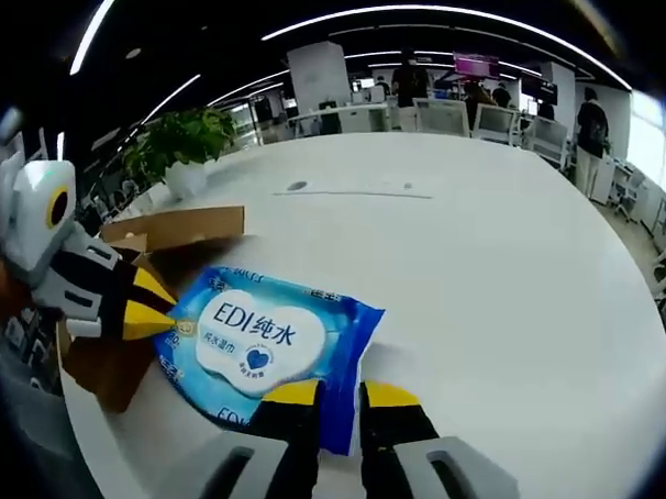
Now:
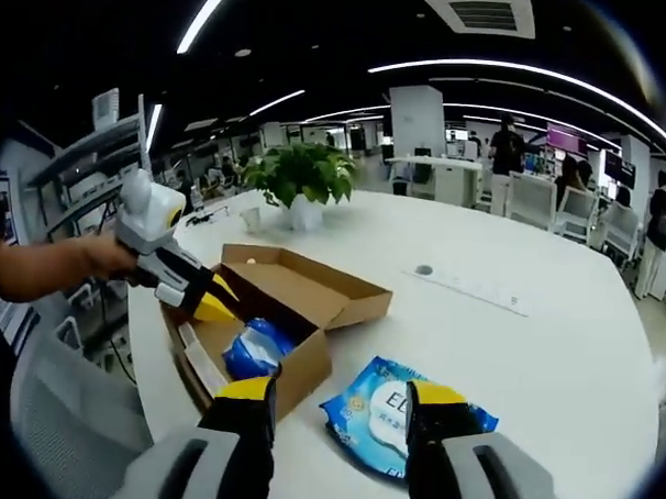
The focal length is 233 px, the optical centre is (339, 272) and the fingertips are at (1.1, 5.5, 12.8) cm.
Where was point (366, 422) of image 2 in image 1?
[194, 348]
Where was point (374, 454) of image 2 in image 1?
[204, 389]
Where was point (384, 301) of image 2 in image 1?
[236, 219]
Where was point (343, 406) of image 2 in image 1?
[170, 332]
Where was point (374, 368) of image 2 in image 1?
[206, 282]
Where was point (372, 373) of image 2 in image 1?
[204, 288]
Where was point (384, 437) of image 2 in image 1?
[208, 364]
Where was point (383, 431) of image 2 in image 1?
[207, 355]
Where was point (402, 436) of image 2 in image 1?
[230, 359]
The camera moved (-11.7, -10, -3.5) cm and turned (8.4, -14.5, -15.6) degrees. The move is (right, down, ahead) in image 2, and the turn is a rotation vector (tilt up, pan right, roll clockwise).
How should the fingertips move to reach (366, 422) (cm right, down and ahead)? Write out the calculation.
In image 1: (194, 348)
Lens distortion: too large to triangulate
Estimated depth ≈ 20.1 cm
Right of the camera ≈ 2.8 cm
Down from the camera ≈ 15.3 cm
From the fingertips = (right, down, depth) - fingertips = (2.8, 15.3, 20.1) - (1.1, 5.5, 12.8) = (1.7, 9.8, 7.3) cm
Between the fingers? no
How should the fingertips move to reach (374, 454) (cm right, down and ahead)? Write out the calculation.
In image 1: (204, 389)
Lens distortion: too large to triangulate
Estimated depth ≈ 17.2 cm
Right of the camera ≈ 3.4 cm
Down from the camera ≈ 17.5 cm
From the fingertips = (right, down, depth) - fingertips = (3.4, 17.5, 17.2) - (1.1, 5.5, 12.8) = (2.3, 12.0, 4.4) cm
Between the fingers? no
